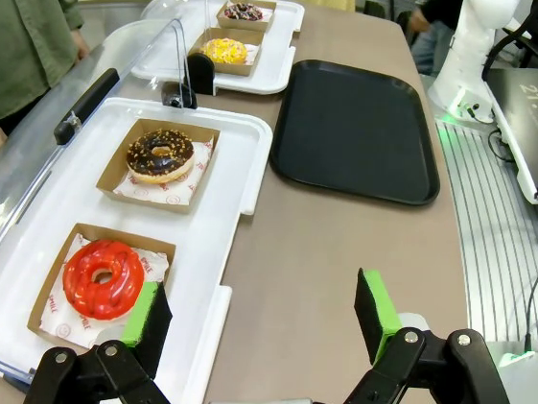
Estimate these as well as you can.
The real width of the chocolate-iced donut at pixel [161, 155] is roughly 9 cm.
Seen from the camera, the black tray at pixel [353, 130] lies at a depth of 55 cm.
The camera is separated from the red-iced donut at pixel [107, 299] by 32 cm.
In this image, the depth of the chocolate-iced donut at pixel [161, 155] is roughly 46 cm.
